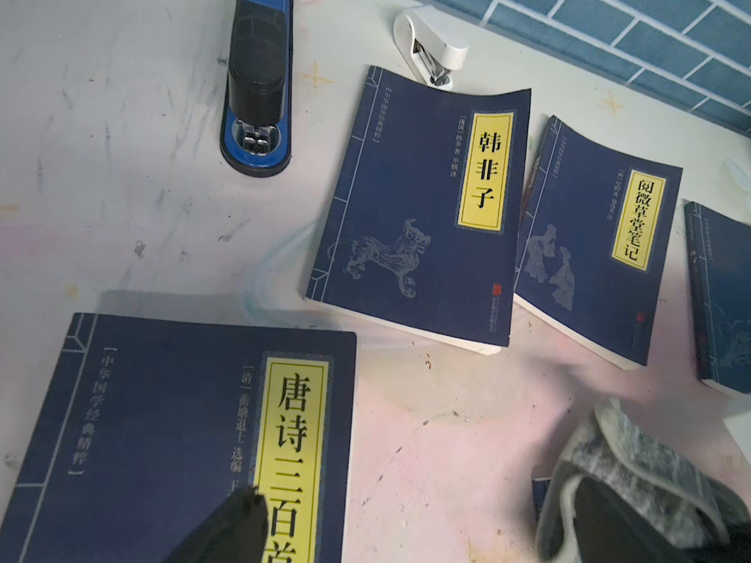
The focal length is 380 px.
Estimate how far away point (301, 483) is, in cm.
16.1
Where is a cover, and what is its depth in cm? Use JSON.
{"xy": [597, 218], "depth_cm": 32.3}
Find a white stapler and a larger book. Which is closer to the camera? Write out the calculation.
White stapler: at (433, 48), depth: about 28.6 cm
Larger book: at (183, 411), depth: about 16.7 cm
Comparison: 16.7 < 28.6
Answer: larger book
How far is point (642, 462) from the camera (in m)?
0.223
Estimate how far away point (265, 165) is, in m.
0.232
